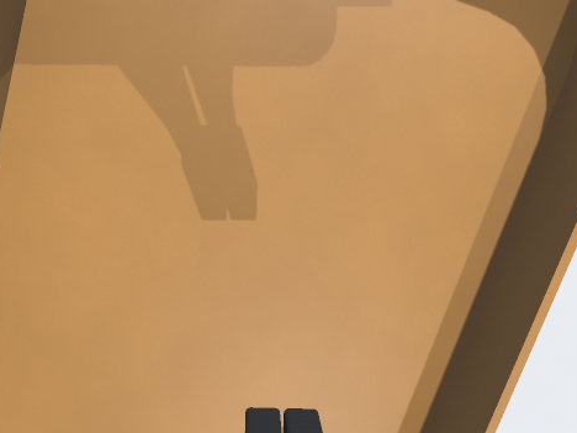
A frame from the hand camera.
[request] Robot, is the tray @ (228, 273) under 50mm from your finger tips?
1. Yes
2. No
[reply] 2
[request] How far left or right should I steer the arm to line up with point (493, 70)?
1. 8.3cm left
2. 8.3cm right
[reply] 2
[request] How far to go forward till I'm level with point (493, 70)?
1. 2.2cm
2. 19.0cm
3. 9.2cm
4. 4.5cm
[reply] 3
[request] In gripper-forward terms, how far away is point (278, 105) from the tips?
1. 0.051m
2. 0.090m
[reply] 2
